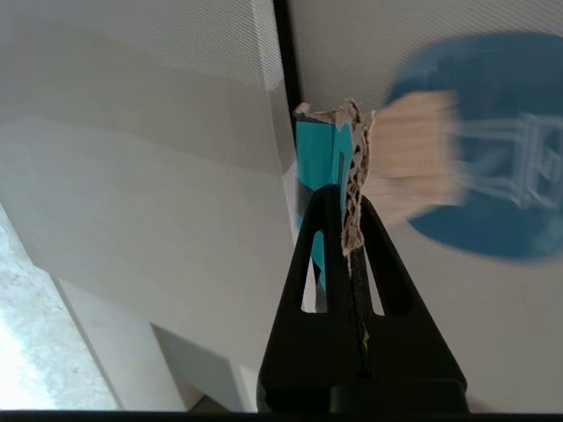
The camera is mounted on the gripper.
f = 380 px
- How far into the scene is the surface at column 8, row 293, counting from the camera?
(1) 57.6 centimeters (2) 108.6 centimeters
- 1
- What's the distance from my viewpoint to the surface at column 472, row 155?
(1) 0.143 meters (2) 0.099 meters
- 1
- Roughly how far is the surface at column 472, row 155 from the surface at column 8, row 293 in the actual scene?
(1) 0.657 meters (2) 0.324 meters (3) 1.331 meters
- 1
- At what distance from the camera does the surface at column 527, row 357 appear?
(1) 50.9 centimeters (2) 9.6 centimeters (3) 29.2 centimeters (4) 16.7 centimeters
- 4
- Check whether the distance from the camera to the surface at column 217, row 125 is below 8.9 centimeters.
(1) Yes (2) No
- 2
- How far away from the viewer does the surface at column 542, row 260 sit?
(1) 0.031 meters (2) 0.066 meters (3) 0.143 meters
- 3
